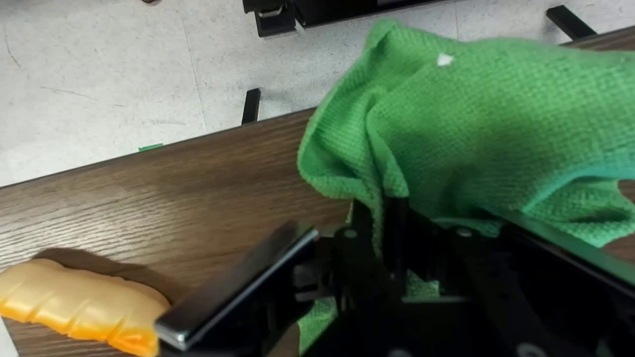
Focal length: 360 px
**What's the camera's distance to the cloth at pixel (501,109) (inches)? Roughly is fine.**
5 in

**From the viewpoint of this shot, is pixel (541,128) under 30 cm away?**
yes

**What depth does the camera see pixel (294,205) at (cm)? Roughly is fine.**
18 cm

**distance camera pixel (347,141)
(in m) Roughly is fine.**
0.15 m

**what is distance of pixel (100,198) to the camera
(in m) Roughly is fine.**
0.20 m

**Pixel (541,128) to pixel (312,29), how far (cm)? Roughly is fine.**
77 cm

